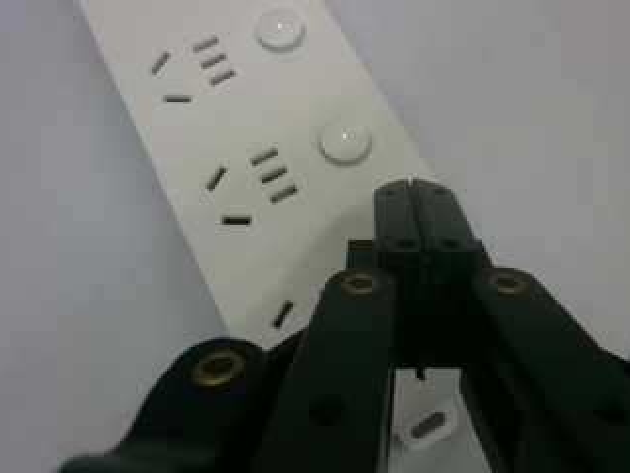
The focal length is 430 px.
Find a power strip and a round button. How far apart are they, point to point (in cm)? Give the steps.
Power strip: at (276, 142), depth ≈ 12.4 cm
Round button: at (347, 133), depth ≈ 12.4 cm
Offset in the image plane ≈ 2.1 cm
Depth offset = 12.4 - 12.4 = 0.0 cm
Distance = sqrt(offset in the image plane^2 + depth offset^2) = sqrt(2.1^2 + 0.0^2) = 2.1 cm
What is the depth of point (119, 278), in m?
0.140
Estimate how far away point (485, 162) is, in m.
0.156
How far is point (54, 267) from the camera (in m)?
0.141
